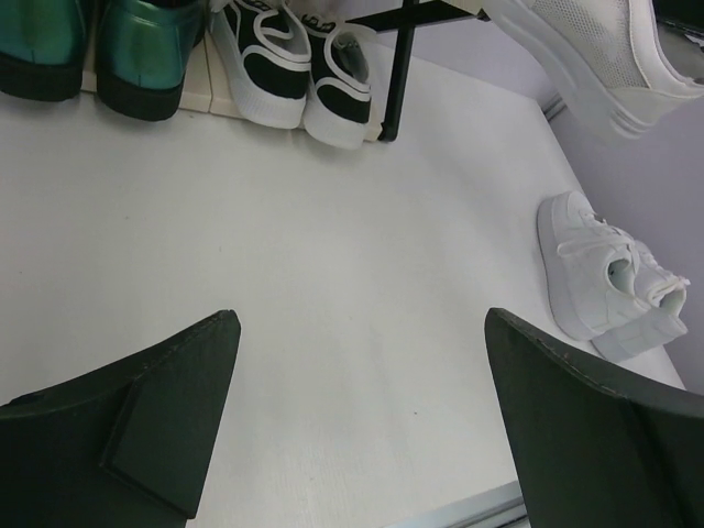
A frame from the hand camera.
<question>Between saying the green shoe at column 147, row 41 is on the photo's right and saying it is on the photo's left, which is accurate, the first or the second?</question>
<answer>the second</answer>
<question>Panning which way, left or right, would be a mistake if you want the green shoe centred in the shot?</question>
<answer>right</answer>
